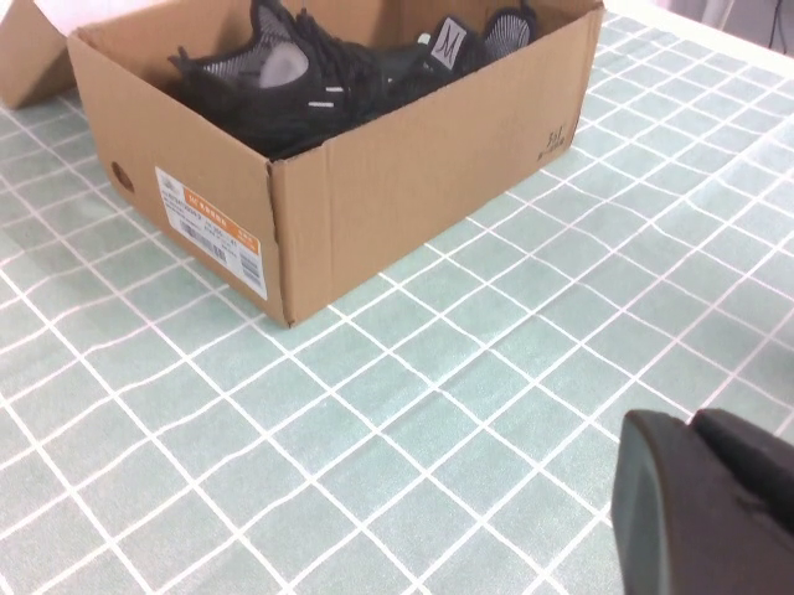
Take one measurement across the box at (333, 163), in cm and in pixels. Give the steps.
Real size ≈ 32.5 cm
Endpoints: (103, 163), (547, 163)
Size in pixels = 547 − 103 = 444 px
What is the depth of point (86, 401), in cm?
41.5
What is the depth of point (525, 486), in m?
0.38
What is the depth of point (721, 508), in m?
0.08
